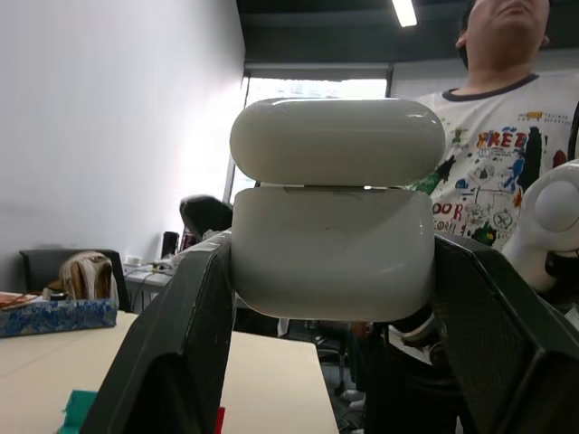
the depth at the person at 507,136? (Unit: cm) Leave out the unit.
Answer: 66.9
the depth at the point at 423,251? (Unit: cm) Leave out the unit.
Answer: 8.5
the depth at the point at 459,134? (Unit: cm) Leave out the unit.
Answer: 72.8
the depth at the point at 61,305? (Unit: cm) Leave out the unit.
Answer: 70.5
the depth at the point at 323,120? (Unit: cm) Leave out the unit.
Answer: 8.2
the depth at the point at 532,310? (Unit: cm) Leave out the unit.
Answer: 6.1
